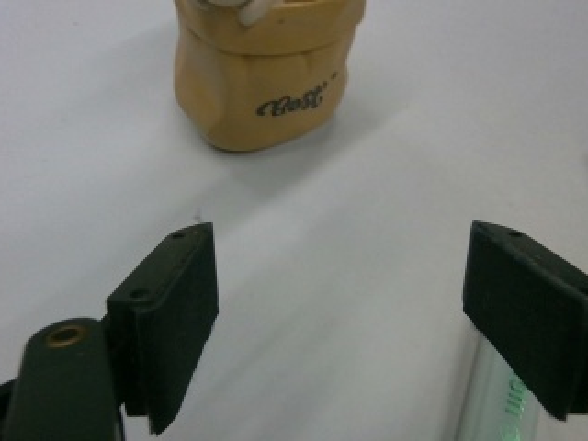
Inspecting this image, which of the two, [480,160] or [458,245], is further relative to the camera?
[480,160]

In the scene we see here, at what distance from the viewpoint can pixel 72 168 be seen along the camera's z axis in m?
0.190

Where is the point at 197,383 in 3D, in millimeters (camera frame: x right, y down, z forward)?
(-36, 61, 150)

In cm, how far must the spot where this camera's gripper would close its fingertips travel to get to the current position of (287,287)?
6.5

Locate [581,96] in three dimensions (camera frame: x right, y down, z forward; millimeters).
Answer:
(183, -79, 244)

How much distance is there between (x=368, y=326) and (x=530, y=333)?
3.64 inches

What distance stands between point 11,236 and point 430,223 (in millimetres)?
187

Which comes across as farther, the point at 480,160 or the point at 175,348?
the point at 480,160

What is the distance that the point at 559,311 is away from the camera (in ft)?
0.227

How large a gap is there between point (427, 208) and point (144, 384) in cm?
15.9

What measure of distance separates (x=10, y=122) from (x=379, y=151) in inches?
7.30

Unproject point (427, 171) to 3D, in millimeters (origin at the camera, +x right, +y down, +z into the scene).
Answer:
(70, -26, 206)

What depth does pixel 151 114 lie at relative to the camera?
209 mm

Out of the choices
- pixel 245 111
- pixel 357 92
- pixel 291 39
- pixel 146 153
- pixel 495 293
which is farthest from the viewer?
pixel 357 92

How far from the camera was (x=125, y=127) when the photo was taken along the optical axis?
0.203 meters

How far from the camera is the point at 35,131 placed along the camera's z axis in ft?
0.649

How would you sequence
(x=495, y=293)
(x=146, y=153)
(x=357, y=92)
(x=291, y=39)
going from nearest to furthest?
(x=495, y=293) < (x=291, y=39) < (x=146, y=153) < (x=357, y=92)

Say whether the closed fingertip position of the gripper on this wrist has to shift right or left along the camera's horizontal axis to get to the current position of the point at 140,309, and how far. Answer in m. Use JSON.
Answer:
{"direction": "left", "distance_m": 0.040}

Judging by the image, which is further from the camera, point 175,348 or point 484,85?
point 484,85

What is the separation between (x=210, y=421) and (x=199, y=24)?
0.144m

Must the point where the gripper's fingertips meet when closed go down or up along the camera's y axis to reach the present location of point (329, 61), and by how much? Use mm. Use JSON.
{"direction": "up", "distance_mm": 73}

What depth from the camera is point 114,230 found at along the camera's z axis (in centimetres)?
17.7

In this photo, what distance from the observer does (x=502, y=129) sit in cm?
22.4

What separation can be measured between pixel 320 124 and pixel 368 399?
129 millimetres

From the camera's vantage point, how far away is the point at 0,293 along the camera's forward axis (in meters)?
0.160

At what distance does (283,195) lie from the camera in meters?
0.192

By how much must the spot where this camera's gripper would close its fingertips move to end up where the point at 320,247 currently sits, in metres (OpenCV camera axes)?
(-0.003, 0.006, 0.069)
